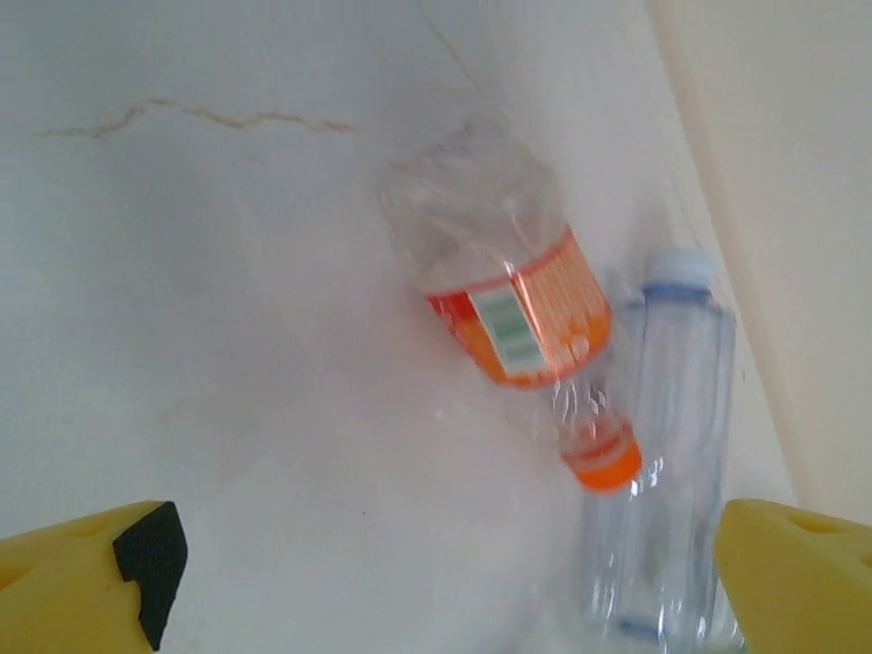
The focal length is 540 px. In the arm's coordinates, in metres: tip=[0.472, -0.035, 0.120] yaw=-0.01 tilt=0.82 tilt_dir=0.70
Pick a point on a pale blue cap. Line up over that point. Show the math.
Pale blue cap: pixel (680, 269)
Going straight down, the gripper lands at: (254, 450)
Offset right in the image ≈ 0.187 m
Offset up in the image ≈ 0.068 m
Image right, in the arm's axes = (cos(yaw), sin(yaw)) = (cos(-0.01), sin(-0.01)) = (1.000, -0.010)
Image up, in the arm's axes = (-sin(yaw), cos(yaw)) = (0.010, 1.000)
Move = offset right × image right + offset up × image up = 0.187 × (1.000, -0.010) + 0.068 × (0.010, 1.000) = (0.188, 0.066) m
Target = tip + move = (0.472, -0.035) + (0.188, 0.066) = (0.660, 0.031) m
Length of the move = √(0.188² + 0.066²) = 0.199 m
Lined up before the move (within 0.02 m)? 0.199 ≥ 0.02, so no
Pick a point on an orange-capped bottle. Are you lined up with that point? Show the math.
Orange-capped bottle: pixel (511, 307)
Going straight down, the gripper lands at: (254, 450)
Offset right in the image ≈ 0.062 m
Offset up in the image ≈ 0.045 m
Image right, in the arm's axes = (cos(yaw), sin(yaw)) = (cos(-0.01), sin(-0.01)) = (1.000, -0.010)
Image up, in the arm's axes = (-sin(yaw), cos(yaw)) = (0.010, 1.000)
Move = offset right × image right + offset up × image up = 0.062 × (1.000, -0.010) + 0.045 × (0.010, 1.000) = (0.062, 0.044) m
Target = tip + move = (0.472, -0.035) + (0.062, 0.044) = (0.534, 0.009) m
Length of the move = √(0.062² + 0.044²) = 0.076 m
Lined up (within 0.02 m)? 0.076 ≥ 0.02, so no
